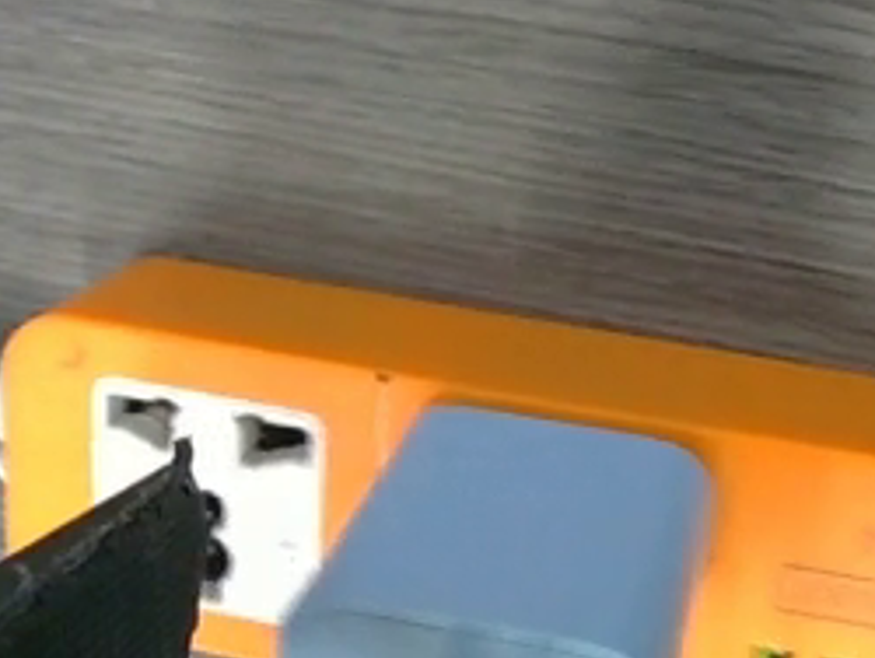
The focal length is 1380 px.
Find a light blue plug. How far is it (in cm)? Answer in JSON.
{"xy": [512, 572], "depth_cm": 15.0}
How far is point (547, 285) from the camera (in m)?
0.207
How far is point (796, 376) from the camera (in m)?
0.199
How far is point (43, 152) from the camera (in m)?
0.214
